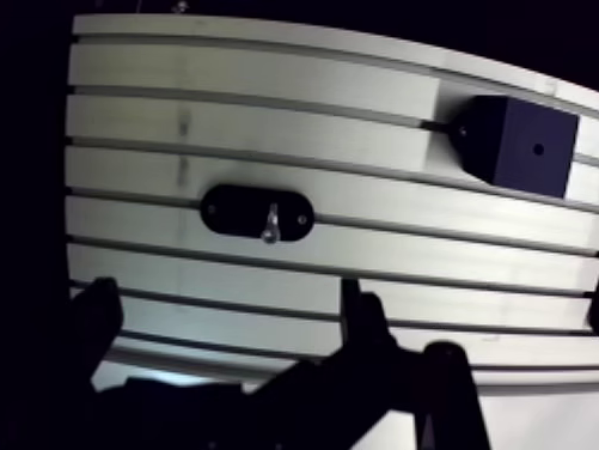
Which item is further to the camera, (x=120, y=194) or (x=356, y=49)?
(x=120, y=194)

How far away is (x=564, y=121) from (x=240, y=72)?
0.283 m

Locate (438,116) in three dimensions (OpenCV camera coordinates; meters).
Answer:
(0.127, -0.100, 0.400)

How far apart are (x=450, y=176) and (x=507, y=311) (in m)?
0.168

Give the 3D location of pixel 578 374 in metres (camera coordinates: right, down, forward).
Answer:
(0.355, 0.188, 0.483)

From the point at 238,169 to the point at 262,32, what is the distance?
0.411 feet

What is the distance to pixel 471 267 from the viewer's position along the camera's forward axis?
0.440 metres

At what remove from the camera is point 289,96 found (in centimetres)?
39.4

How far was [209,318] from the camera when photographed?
1.486ft

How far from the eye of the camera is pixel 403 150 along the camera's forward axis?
1.339 ft

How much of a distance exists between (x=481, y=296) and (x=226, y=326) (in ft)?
0.872

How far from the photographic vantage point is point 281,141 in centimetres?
40.5

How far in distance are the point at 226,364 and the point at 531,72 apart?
1.415ft

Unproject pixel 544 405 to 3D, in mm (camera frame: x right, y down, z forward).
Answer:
(305, 223, 480)

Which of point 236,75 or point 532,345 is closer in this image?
point 236,75

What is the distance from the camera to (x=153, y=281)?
44.2cm

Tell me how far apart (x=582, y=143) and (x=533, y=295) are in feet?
0.567

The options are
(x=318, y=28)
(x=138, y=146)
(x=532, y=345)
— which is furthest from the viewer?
(x=532, y=345)

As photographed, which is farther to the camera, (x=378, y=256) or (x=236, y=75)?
(x=378, y=256)

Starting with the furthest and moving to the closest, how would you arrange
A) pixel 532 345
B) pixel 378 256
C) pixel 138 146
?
pixel 532 345 → pixel 378 256 → pixel 138 146

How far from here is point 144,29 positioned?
1.230ft

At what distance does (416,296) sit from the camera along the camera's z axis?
1.471 feet

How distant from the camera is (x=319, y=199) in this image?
0.421 metres
